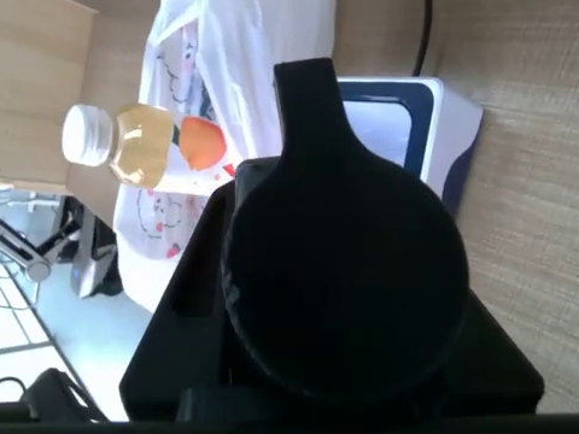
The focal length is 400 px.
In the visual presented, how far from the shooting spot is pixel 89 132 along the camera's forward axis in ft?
0.797

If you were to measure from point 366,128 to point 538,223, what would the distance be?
112mm

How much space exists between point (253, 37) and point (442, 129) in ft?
0.501

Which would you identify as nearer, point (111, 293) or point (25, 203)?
point (111, 293)

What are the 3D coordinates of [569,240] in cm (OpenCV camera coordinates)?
(15.2, 1.3, 22.3)

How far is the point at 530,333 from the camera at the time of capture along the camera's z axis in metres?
0.231

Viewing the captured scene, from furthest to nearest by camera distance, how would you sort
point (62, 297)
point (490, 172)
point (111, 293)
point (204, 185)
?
point (62, 297)
point (111, 293)
point (204, 185)
point (490, 172)

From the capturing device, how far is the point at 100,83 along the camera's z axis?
63.4 centimetres

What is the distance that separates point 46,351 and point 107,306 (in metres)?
0.801

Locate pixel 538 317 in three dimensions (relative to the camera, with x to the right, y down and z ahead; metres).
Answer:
(0.139, 0.057, 0.229)

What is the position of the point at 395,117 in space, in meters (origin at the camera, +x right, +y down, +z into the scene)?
(0.059, -0.056, 0.226)

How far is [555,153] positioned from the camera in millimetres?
232

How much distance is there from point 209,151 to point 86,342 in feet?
7.200

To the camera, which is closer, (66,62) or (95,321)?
(66,62)

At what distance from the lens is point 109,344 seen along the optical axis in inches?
75.14

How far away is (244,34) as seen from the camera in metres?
0.283

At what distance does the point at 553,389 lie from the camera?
0.729ft

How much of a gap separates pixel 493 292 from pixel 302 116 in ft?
0.714

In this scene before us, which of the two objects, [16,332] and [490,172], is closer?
[490,172]

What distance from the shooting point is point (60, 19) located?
62.7 centimetres

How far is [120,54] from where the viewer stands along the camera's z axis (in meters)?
0.597

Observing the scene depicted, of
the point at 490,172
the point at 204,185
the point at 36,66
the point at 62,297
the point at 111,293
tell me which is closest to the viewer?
the point at 490,172

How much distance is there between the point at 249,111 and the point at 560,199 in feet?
0.662
